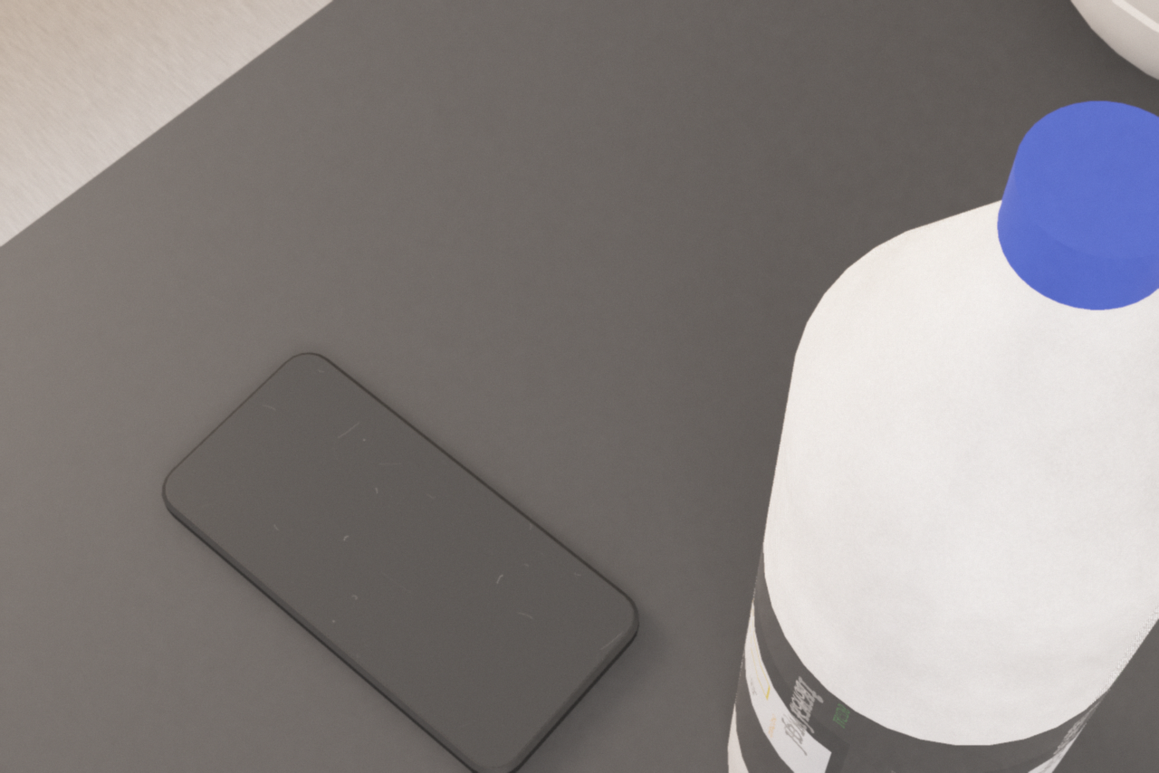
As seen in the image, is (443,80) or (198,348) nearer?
(198,348)

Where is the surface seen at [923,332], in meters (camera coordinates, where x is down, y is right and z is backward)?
(-0.010, 0.061, -0.343)

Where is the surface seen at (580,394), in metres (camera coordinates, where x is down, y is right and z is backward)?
(0.003, 0.000, -0.642)

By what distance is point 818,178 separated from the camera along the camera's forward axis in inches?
26.77

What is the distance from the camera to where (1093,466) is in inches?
13.28

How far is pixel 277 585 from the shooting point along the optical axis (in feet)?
1.977

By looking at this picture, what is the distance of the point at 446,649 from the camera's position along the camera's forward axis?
23.31 inches

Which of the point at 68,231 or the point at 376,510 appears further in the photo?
the point at 68,231

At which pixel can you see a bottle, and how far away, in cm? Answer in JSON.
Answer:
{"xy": [969, 479], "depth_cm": 34.3}

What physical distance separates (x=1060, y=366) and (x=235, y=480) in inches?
13.86

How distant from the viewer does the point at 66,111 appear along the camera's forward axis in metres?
1.469

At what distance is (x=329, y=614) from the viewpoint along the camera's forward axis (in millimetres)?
598

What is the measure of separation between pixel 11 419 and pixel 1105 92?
1.304ft

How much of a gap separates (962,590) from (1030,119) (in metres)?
0.371

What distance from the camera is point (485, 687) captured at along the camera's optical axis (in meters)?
0.586

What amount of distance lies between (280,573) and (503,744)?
0.090m

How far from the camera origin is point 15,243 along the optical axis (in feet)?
2.206

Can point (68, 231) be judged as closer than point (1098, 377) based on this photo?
No
